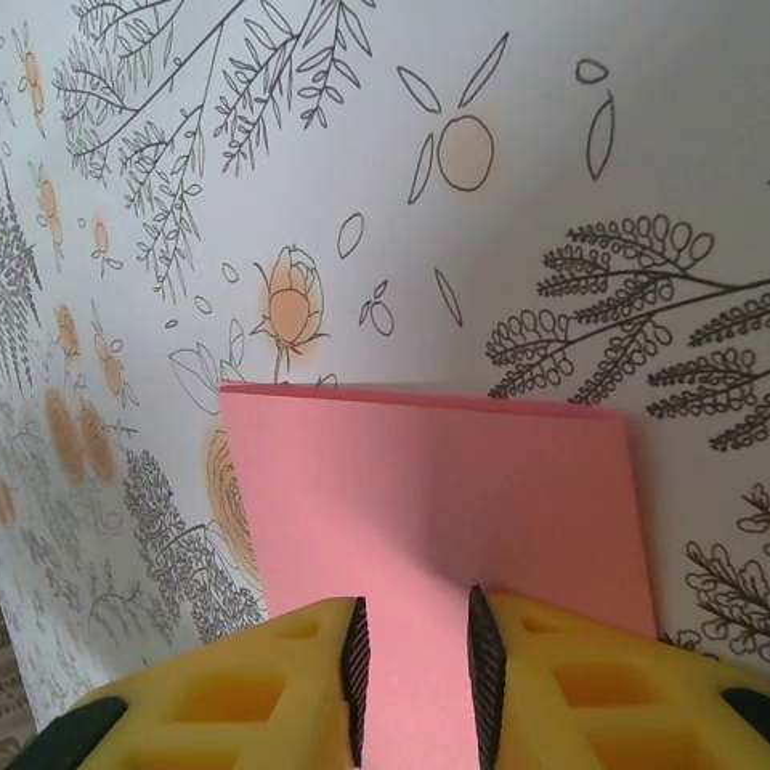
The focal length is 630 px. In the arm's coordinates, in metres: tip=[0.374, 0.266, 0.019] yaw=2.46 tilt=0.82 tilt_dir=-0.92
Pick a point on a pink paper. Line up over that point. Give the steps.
Pink paper: at (390, 498)
Where the gripper would land: (454, 603)
Gap right in the image ≈ -0.014 m
Gap up in the image ≈ 0.013 m
Image right, in the arm's axes = (cos(yaw), sin(yaw)) = (cos(2.46), sin(2.46)) = (-0.777, 0.630)
Image up, in the arm's axes = (-sin(yaw), cos(yaw)) = (-0.630, -0.777)
Move = gap right * image right + gap up * image up = -0.014 * (-0.777, 0.630) + 0.013 * (-0.630, -0.777) = (0.003, -0.019) m
Goal = tip + move = (0.374, 0.266) + (0.003, -0.019) = (0.377, 0.247) m
Length of the move = sqrt(0.003^2 + (-0.019)^2) = 0.019 m
Lined up already (within 0.02 m)? 0.019 < 0.02, so yes
